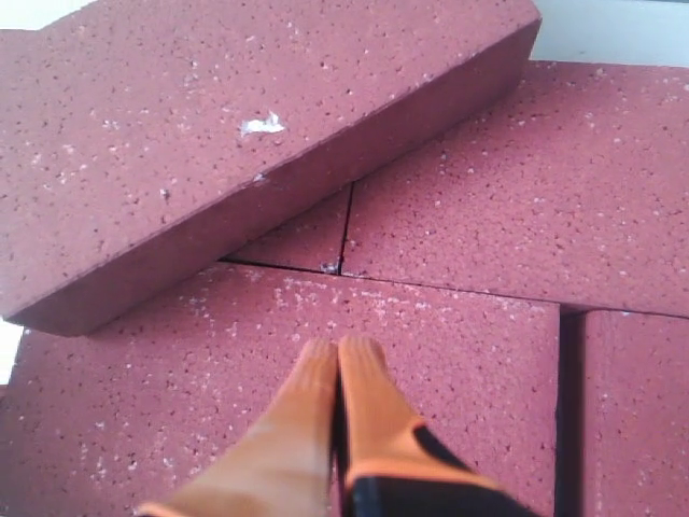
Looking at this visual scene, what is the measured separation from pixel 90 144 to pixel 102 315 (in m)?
0.08

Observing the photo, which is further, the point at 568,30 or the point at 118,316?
the point at 568,30

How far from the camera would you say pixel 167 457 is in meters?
0.23

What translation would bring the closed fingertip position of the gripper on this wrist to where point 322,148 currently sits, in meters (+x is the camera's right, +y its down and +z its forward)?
(-0.008, -0.066, 0.088)

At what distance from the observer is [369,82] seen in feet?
0.68

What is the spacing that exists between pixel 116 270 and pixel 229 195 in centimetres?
5.5

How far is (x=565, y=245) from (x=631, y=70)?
0.297 ft

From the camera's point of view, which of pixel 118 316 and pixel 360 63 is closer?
pixel 360 63

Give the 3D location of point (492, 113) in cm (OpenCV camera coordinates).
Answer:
(7.0, -5.7, 25.1)

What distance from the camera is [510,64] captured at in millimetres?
226

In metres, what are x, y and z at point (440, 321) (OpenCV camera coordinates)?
(0.042, 0.037, 0.230)

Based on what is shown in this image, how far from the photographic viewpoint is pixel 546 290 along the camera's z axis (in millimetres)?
227

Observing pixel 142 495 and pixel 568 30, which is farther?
pixel 568 30

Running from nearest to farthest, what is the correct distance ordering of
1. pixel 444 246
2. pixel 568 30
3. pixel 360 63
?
pixel 360 63
pixel 444 246
pixel 568 30

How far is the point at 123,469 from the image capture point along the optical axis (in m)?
0.23

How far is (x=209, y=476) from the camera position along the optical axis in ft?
0.22

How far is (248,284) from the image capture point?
24.6 cm

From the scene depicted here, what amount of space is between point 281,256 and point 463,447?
112 mm

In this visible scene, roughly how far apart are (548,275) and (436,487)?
181mm

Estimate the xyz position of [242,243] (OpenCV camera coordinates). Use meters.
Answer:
(-0.047, 0.004, 0.248)

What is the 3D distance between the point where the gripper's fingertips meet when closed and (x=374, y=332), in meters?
0.11

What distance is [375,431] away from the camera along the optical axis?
0.260 ft

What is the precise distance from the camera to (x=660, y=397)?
21.1 cm

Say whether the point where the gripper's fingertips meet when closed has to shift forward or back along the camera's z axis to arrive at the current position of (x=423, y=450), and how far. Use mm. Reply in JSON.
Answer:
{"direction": "back", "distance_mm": 46}

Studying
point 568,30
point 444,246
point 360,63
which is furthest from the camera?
point 568,30

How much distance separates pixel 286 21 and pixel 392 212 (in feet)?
0.31

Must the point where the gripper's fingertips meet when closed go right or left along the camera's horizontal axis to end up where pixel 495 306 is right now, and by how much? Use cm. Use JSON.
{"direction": "right", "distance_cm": 6.6}
